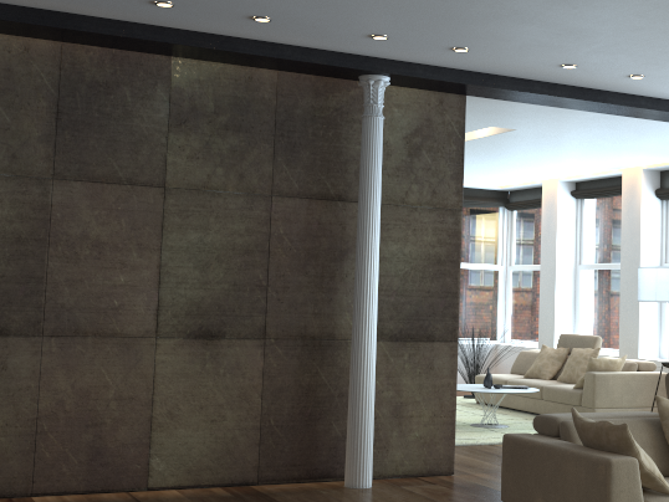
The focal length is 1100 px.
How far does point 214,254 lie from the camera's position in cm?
768

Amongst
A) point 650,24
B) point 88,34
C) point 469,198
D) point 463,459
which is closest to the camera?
point 650,24

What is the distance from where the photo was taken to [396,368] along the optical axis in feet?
26.8

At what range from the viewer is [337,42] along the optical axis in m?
7.32

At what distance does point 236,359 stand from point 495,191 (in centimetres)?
960

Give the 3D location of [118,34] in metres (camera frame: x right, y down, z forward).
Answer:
(-1.35, -1.36, 7.02)

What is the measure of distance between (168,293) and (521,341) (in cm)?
951

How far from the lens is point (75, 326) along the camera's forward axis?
7.32m

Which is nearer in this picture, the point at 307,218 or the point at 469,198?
the point at 307,218

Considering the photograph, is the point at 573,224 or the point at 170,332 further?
the point at 573,224

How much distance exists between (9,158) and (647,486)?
4.38 m

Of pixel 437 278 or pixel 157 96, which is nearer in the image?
pixel 157 96

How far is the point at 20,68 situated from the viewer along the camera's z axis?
7.22 metres

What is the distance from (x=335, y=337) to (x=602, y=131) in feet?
13.1

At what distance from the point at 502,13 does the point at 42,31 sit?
287 centimetres

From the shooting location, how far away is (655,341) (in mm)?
13290

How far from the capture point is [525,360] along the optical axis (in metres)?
13.9

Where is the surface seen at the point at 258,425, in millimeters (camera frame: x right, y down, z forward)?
(-518, 1202, 7774)

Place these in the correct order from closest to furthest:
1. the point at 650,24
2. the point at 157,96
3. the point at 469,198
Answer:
the point at 650,24, the point at 157,96, the point at 469,198

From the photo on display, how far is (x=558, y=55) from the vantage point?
7.32m

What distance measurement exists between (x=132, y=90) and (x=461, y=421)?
5860mm

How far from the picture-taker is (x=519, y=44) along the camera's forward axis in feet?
23.2

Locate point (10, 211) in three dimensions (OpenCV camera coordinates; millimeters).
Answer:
(-2027, -253, 7184)
